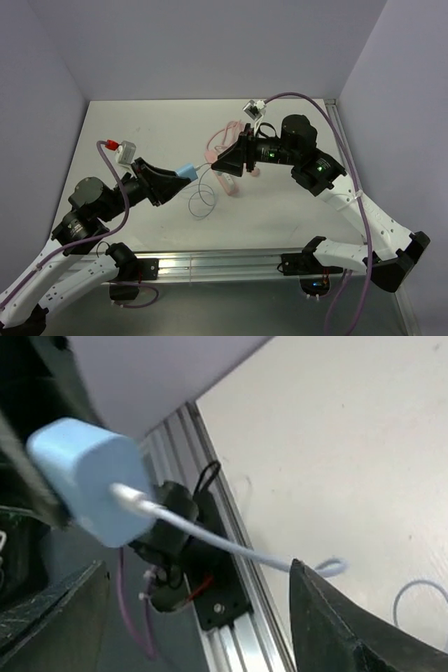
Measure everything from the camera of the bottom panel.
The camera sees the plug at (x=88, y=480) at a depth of 17.8 centimeters.
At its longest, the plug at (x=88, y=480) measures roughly 5.7 centimeters.
